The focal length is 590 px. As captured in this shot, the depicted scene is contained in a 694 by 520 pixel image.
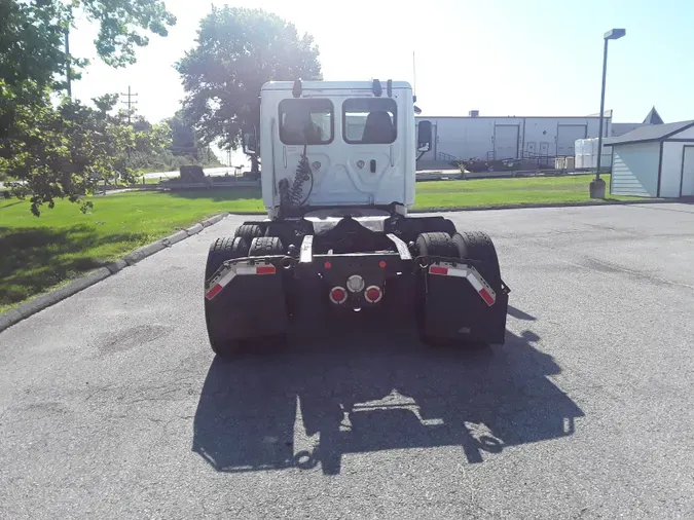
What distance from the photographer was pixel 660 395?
4.43 m

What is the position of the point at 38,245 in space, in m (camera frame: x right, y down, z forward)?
(-6.84, -0.33, 13.00)

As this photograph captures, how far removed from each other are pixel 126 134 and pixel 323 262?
12754 mm

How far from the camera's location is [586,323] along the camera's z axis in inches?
256

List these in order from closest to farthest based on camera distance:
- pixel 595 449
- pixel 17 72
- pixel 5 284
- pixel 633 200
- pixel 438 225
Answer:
pixel 595 449 → pixel 438 225 → pixel 5 284 → pixel 17 72 → pixel 633 200

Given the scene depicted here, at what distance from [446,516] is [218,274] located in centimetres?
289

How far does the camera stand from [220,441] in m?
3.84

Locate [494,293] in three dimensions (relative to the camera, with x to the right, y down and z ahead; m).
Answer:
(1.28, 0.29, 5.09)

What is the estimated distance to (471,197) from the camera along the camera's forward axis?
1013 inches

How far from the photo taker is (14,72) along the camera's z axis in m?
11.7

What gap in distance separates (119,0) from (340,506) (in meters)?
16.2

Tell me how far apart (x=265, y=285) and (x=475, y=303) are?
1819 millimetres

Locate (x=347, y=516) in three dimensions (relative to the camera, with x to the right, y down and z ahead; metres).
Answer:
(0.00, 1.30, 2.97)

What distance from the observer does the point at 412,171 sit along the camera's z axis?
7855mm

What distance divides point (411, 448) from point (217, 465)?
47.1 inches

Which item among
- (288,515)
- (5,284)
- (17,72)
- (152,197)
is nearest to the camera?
(288,515)

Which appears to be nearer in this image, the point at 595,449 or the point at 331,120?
the point at 595,449

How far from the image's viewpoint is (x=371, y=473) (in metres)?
3.39

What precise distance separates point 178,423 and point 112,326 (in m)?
3.14

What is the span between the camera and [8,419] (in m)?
4.26

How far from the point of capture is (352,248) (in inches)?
237

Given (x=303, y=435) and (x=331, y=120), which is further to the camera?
(x=331, y=120)

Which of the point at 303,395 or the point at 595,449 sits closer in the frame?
the point at 595,449
